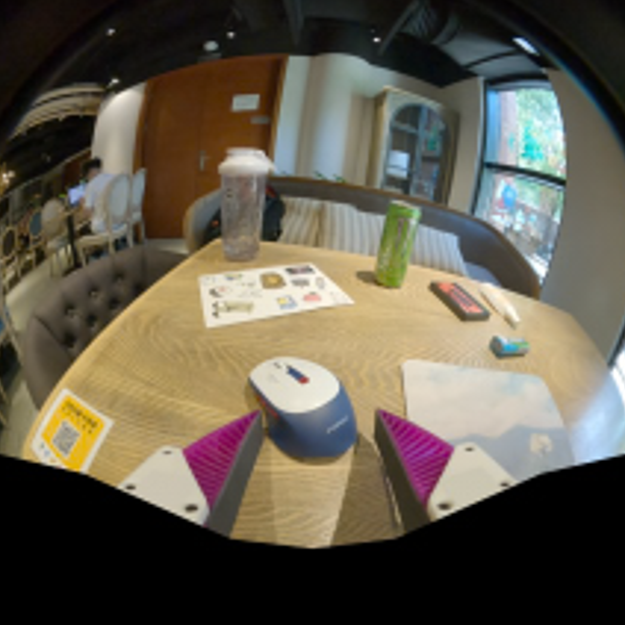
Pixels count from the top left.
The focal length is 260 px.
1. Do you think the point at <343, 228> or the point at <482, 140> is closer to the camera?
The point at <343, 228>.
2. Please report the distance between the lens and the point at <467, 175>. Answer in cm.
194cm.
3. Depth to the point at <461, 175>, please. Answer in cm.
203cm.
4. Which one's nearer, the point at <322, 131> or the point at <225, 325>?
The point at <225, 325>.
